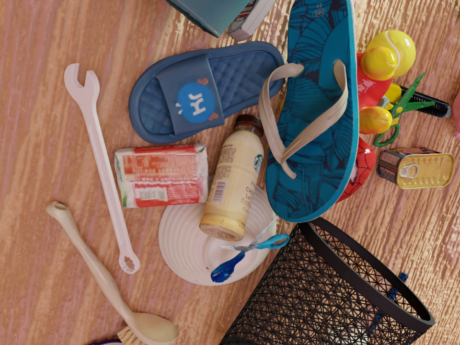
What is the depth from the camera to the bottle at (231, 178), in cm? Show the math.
Opposite edges: (250, 114), (219, 239)
Actual size across the line of sight ≈ 16.4 cm
Size in the image = √((250 − 219)² + (239 − 114)²) = 129 px
Focal length ≈ 440 px
Depth = focal length × actual size ÷ size in the image = 440 × 16.4 ÷ 129 = 55.9 cm
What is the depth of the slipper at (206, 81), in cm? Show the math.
Opposite edges: (128, 113), (283, 62)
Actual size across the line of sight ≈ 20.4 cm
Size in the image = √((283 − 128)² + (113 − 62)²) = 163 px
Depth = focal length × actual size ÷ size in the image = 440 × 20.4 ÷ 163 = 55.1 cm
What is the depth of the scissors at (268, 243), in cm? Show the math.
Opposite edges: (211, 279), (287, 234)
Actual size across the line of sight ≈ 11.1 cm
Size in the image = √((287 − 211)² + (279 − 234)²) = 88 px
Depth = focal length × actual size ÷ size in the image = 440 × 11.1 ÷ 88 = 55.5 cm
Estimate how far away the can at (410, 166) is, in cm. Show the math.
Opposite edges: (376, 168), (454, 168)
Actual size across the line of sight ≈ 11.9 cm
Size in the image = 454 − 376 = 78 px
Depth = focal length × actual size ÷ size in the image = 440 × 11.9 ÷ 78 = 67.1 cm
